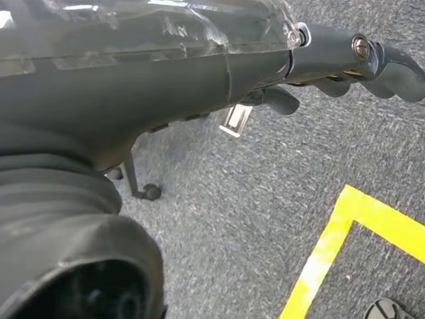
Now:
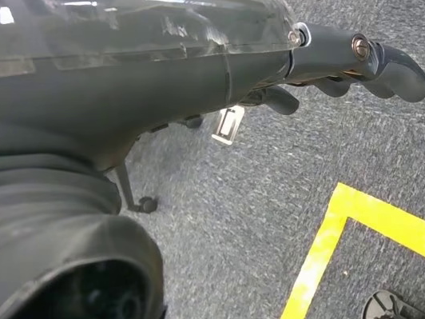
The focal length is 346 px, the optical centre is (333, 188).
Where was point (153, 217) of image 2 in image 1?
[157, 204]
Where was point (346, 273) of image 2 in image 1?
[348, 277]
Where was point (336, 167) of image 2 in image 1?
[345, 168]
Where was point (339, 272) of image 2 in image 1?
[341, 275]
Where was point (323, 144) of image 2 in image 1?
[333, 144]
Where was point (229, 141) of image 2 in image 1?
[237, 134]
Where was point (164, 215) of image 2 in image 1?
[167, 203]
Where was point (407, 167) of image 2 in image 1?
[417, 174]
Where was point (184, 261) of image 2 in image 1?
[186, 251]
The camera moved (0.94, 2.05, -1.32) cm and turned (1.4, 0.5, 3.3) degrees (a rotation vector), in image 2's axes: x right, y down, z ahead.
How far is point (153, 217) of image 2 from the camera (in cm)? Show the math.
Match in image 1: (157, 204)
Lens distortion: small
Without the rotation = (157, 204) rotated by (-1.4, -0.5, -3.3) degrees = (154, 223)
Parallax in y = 223 - 217 = 6 px, too small to triangulate
Depth ≈ 119.0 cm
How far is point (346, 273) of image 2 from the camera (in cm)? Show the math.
Match in image 1: (348, 277)
Lens distortion: small
Without the rotation = (348, 277) rotated by (-1.4, -0.5, -3.3) degrees = (350, 285)
Parallax in y = 285 - 273 = 12 px
Pixels from centre = 285 - 188 = 97 px
Depth = (focal length × move down - pixels from centre × move ahead) / parallax = (346 × 2.05 - 97 × (-1.32)) / 12 = (709.3 - (-128.04)) / 12 = 837.34 / 12 = 69.8 cm
